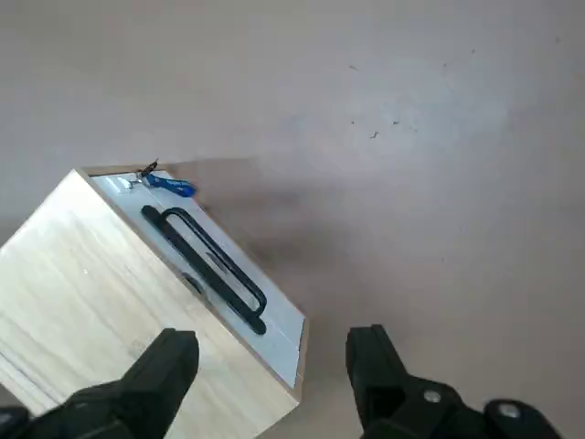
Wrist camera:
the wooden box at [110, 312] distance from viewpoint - 38.0 centimetres
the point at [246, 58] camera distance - 51.7 centimetres
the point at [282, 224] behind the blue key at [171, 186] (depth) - 7.6 centimetres
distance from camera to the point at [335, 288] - 57.1 centimetres
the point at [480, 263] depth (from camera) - 54.3 centimetres
